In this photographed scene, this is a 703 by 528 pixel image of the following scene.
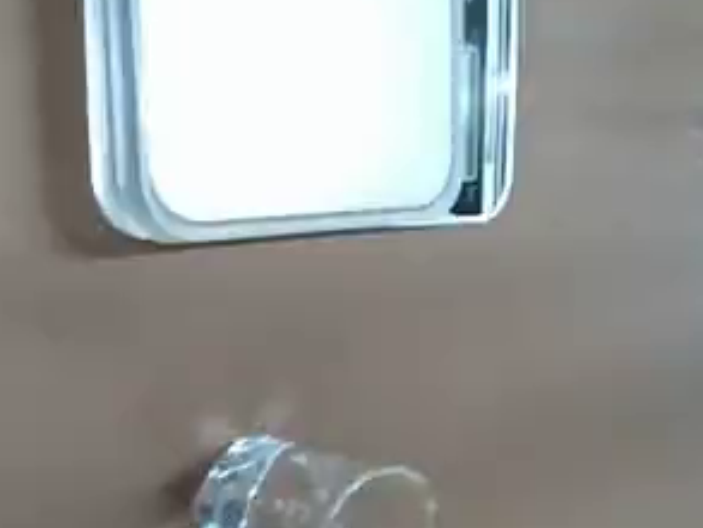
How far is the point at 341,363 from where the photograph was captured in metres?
0.39

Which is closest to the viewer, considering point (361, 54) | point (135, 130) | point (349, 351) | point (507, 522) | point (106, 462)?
point (135, 130)

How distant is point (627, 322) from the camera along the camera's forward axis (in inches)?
20.87

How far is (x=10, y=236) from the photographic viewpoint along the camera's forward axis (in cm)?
28.7

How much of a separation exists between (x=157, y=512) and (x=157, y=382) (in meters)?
0.05

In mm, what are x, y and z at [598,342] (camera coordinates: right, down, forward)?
(130, 43, 513)

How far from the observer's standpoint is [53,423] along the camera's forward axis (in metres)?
0.30

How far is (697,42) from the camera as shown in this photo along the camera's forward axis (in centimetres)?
55.9

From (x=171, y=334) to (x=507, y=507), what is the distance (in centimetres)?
22.1

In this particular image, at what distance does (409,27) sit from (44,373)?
180 millimetres

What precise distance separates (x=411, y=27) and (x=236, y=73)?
0.268ft

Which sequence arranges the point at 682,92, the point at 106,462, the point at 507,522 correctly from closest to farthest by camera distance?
the point at 106,462
the point at 507,522
the point at 682,92

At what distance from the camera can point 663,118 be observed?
0.54 metres

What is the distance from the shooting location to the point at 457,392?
17.19 inches

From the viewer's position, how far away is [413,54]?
0.36 m

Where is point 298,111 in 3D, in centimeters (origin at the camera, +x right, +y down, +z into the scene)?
(-1.9, -5.1, 32.2)

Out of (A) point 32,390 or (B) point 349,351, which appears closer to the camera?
(A) point 32,390

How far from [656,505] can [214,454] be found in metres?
0.33

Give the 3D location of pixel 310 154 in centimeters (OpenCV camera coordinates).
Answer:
(-1.5, -3.7, 32.6)

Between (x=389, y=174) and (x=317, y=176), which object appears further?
(x=389, y=174)

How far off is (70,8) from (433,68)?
137mm

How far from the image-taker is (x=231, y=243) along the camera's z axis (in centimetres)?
34.7
